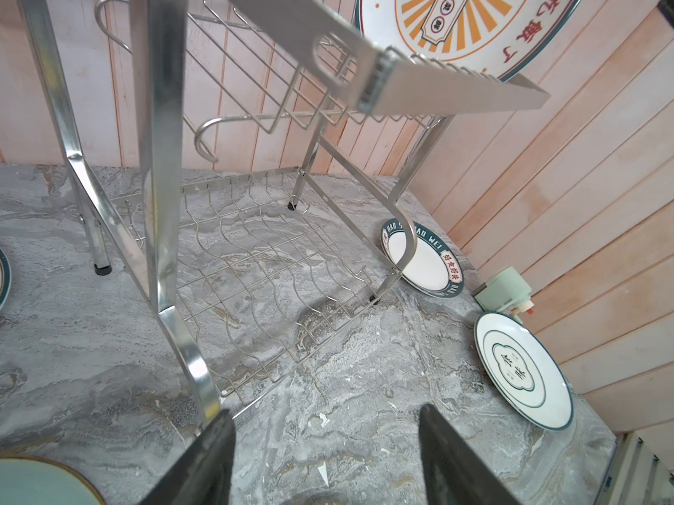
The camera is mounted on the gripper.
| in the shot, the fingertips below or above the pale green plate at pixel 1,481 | above |
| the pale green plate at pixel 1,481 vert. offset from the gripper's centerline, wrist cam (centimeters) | down by 13.7 |
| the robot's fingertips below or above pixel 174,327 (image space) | below |
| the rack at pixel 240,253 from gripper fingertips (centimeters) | 37.1 |
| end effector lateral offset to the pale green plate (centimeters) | left by 23.3 |
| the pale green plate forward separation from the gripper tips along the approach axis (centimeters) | 5.7 |
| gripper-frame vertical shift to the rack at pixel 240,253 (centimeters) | down by 9.9 |
